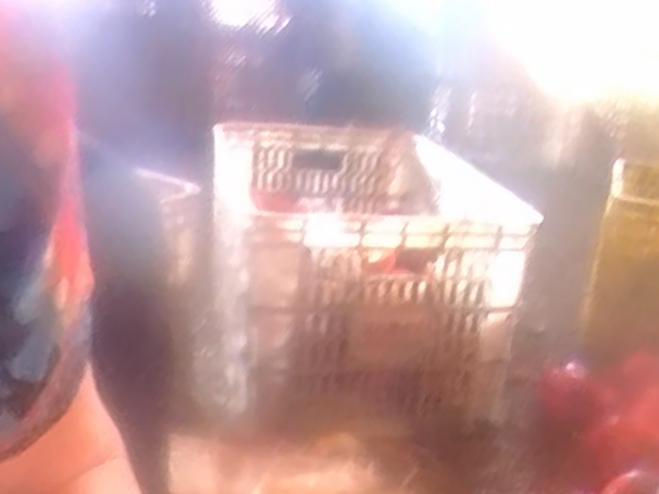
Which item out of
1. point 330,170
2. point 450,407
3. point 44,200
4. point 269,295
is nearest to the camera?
point 44,200

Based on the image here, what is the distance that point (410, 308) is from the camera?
878 millimetres

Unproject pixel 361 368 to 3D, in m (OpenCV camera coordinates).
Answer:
(0.037, 0.140, 0.882)

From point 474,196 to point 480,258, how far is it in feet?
0.64

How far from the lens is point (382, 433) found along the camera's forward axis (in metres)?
0.90

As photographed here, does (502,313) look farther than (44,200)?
Yes

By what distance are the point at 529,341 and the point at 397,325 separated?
37.0cm

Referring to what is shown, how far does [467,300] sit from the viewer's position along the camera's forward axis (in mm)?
883

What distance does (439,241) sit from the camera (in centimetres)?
85.5

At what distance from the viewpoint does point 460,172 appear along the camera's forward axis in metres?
1.10

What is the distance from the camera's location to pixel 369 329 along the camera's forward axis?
34.23 inches

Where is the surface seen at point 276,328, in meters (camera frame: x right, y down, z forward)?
(-0.059, 0.090, 0.858)

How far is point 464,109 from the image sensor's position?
6.935 feet

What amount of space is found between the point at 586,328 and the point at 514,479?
1.874ft

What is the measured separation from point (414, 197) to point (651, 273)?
38.1 cm

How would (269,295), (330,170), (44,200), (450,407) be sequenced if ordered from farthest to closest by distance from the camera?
1. (330,170)
2. (450,407)
3. (269,295)
4. (44,200)

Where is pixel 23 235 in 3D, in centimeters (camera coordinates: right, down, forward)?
(-8.9, -0.3, 22.9)

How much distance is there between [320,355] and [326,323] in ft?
0.12

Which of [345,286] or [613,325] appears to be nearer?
[345,286]

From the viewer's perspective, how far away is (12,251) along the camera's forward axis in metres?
0.23

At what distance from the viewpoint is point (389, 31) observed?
7.753ft

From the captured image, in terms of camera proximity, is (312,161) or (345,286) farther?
(312,161)

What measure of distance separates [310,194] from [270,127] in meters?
0.13
